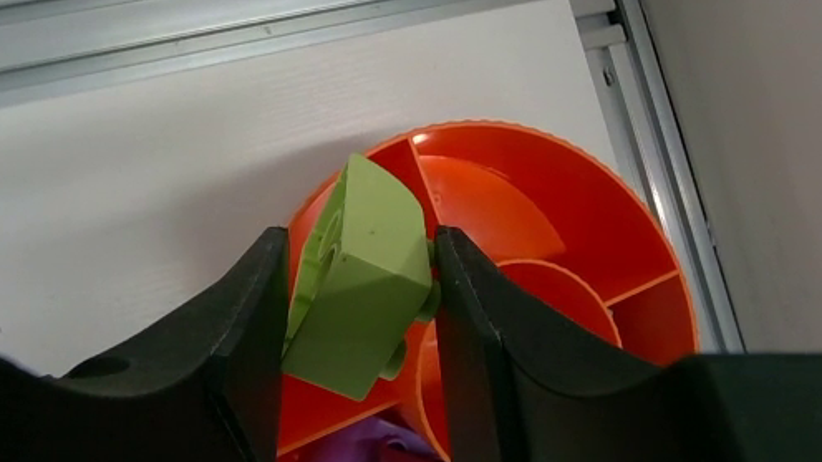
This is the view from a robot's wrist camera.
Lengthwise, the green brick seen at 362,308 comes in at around 4.7 centimetres.
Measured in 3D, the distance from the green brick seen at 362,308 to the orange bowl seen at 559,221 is 16.1 centimetres.
